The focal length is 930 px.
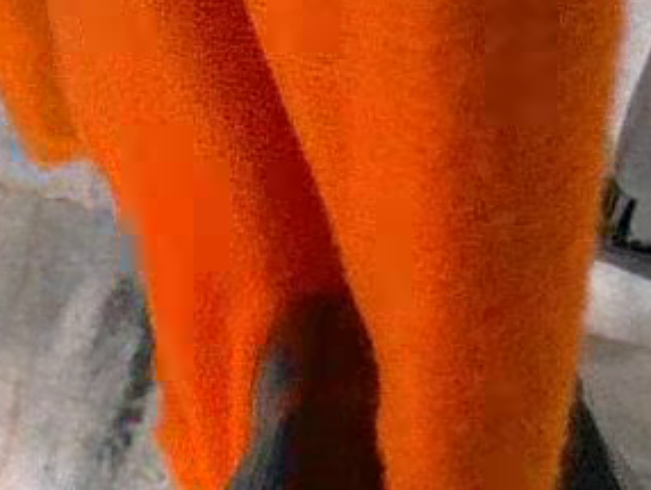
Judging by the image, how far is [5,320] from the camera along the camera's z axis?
0.68 meters

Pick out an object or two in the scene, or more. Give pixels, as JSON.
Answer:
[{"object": "orange cloth", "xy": [408, 105]}]

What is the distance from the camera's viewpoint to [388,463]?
62 millimetres

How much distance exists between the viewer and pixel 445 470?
0.192 ft

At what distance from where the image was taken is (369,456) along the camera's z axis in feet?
0.20

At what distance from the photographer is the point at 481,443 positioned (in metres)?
0.06
